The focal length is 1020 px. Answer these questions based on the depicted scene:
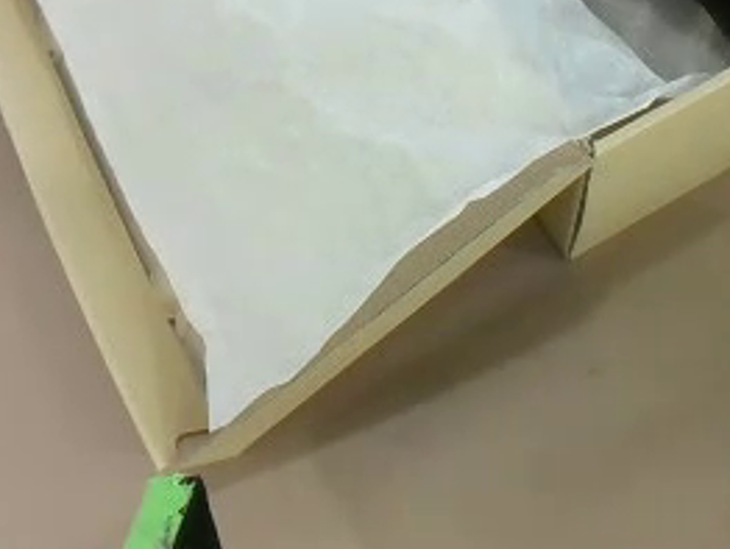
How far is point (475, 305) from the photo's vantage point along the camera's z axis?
456mm

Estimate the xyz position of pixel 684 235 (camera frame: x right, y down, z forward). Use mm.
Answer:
(143, -17, 442)

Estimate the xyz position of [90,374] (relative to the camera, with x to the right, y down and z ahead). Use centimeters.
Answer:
(-13.5, 5.0, 48.6)

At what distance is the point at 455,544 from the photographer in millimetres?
414

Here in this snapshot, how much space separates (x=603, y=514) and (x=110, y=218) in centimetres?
28.0

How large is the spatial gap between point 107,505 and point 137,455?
28mm

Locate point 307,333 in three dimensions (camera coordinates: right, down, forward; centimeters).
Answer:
(-2.3, 2.3, 40.0)

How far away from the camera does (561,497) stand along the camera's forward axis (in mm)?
411

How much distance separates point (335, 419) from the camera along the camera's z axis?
45.2 cm

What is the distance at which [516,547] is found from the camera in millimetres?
407

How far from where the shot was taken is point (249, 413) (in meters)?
0.426

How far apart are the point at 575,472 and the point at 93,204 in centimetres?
27.3

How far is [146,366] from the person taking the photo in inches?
18.38

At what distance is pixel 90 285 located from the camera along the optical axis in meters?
0.467

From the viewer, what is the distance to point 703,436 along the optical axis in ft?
1.337

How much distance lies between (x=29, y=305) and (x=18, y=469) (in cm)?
8.7

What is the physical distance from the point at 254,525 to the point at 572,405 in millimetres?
148

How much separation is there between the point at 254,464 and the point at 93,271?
12.0 centimetres
